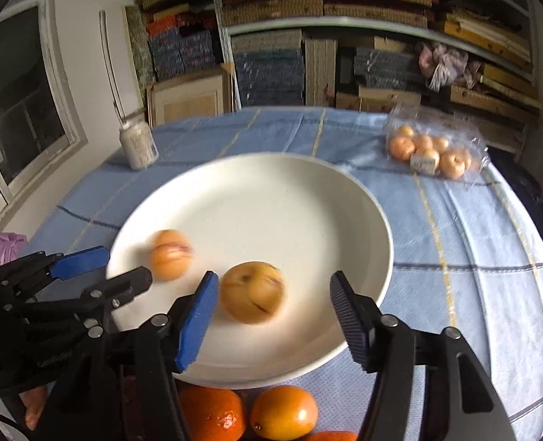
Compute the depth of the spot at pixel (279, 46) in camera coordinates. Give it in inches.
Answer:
Around 37.8 inches.
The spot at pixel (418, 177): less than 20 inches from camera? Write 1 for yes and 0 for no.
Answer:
1
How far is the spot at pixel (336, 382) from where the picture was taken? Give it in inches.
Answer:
Close to 4.8 inches.
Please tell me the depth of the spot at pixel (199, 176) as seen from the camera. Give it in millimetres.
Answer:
Around 271 millimetres.
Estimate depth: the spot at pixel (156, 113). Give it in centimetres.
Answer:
126.2 centimetres or so.
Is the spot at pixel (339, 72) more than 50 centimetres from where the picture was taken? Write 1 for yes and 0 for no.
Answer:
1
